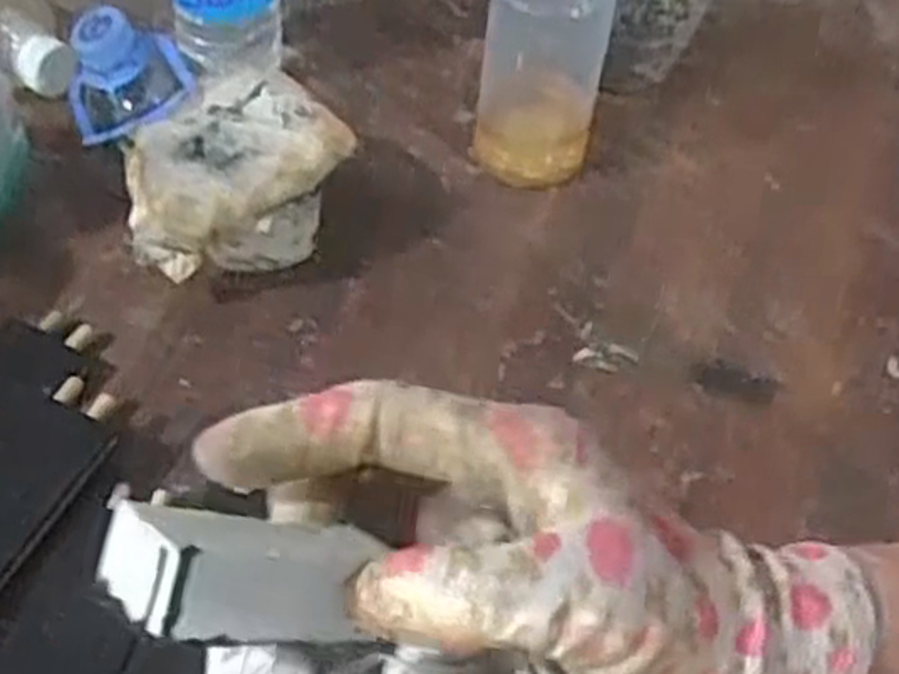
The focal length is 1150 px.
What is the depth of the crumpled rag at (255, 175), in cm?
61.8
